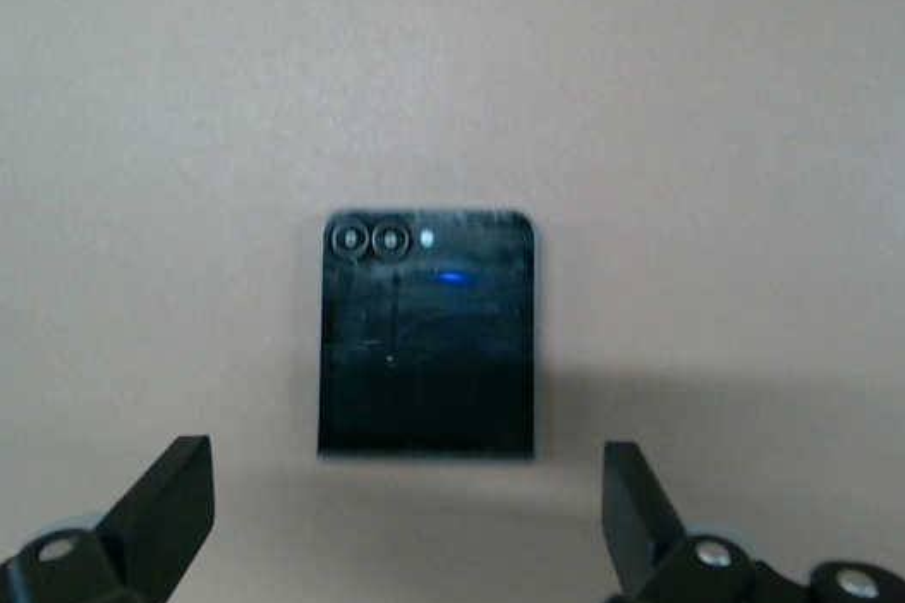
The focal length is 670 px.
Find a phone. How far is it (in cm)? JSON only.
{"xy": [428, 358], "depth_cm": 22.0}
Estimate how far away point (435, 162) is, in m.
0.235
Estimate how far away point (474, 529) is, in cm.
22.7
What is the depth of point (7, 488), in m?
0.231
